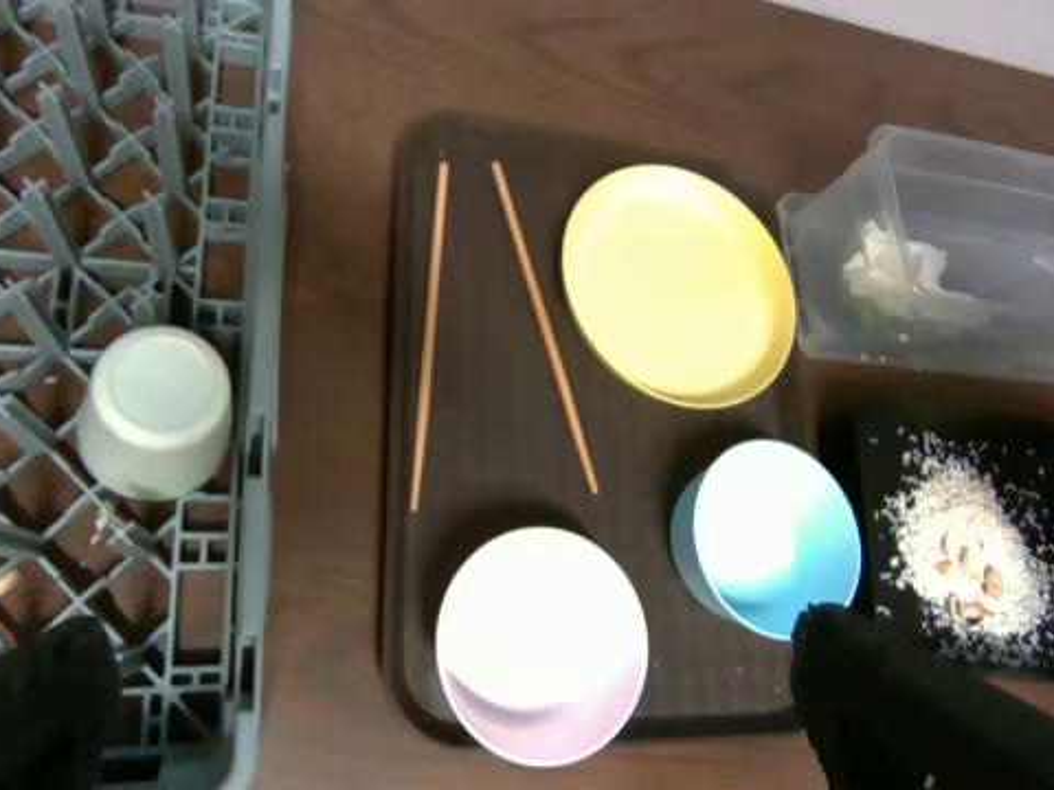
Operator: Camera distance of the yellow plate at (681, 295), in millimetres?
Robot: 516
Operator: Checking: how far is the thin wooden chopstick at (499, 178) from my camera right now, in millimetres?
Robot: 503
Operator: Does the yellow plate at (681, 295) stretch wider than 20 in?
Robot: No.
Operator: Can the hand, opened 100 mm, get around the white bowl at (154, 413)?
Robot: Yes.
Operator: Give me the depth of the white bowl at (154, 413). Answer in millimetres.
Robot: 302
